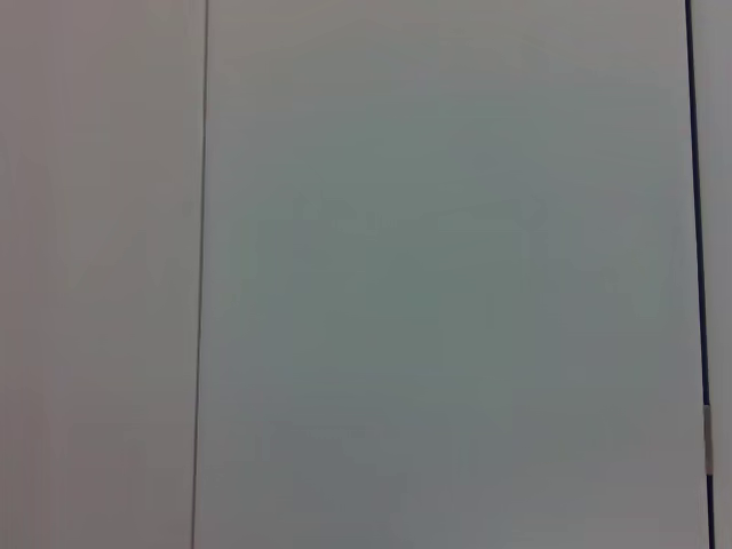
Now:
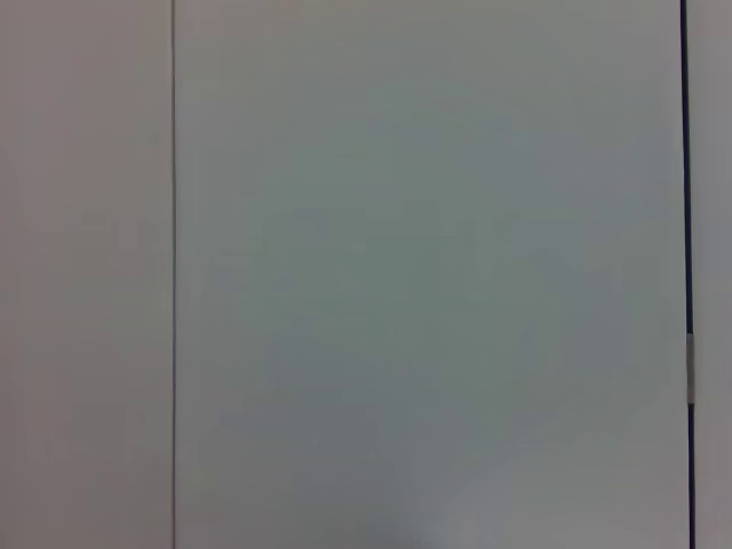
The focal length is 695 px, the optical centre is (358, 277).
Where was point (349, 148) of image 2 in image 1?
[373, 220]
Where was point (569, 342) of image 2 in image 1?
[588, 412]
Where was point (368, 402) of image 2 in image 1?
[391, 468]
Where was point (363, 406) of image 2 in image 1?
[385, 473]
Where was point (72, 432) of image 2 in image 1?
[97, 494]
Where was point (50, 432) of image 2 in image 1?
[76, 494]
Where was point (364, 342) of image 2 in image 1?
[386, 409]
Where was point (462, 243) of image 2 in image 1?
[483, 312]
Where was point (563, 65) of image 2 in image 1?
[578, 146]
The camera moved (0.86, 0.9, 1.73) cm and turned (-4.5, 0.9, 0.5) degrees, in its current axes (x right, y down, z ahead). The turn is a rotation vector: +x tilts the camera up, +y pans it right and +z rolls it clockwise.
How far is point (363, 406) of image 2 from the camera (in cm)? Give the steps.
In image 1: (385, 473)
Lens distortion: small
Corrected for the turn = (385, 473) rotated by (4.5, -0.9, -0.5) degrees = (375, 415)
Parallax in x = 375 - 363 = 12 px
Pixels from centre = 375 - 358 = 17 px
Depth = (focal length × move right - pixels from centre × move ahead) / parallax = (695 × 0.86 - 17 × 1.73) / 12 = (597.7 - 29.41) / 12 = 568.29 / 12 = 47.4 cm
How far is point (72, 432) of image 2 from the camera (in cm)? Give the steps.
In image 1: (97, 494)
Lens distortion: small
Corrected for the turn = (97, 494) rotated by (4.5, -0.9, -0.5) degrees = (92, 439)
Parallax in x = 92 - 72 = 20 px
Pixels from centre = 92 - 358 = -266 px
Depth = (focal length × move right - pixels from centre × move ahead) / parallax = (695 × 0.86 - (-266) × 1.73) / 20 = (597.7 - (-460.18)) / 20 = 1057.88 / 20 = 52.9 cm
